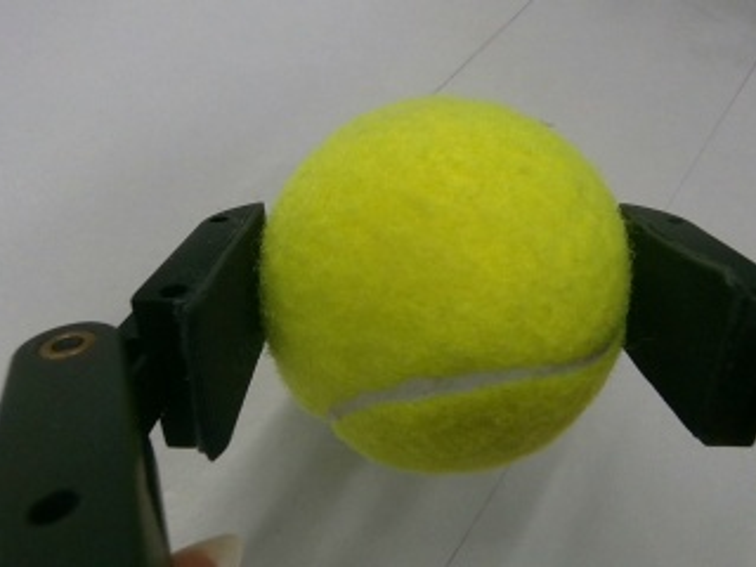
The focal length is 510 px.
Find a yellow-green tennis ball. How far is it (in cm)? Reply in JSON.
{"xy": [445, 265], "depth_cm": 7.6}
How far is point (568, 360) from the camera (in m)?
0.08
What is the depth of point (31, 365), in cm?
6.8
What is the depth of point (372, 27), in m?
0.20
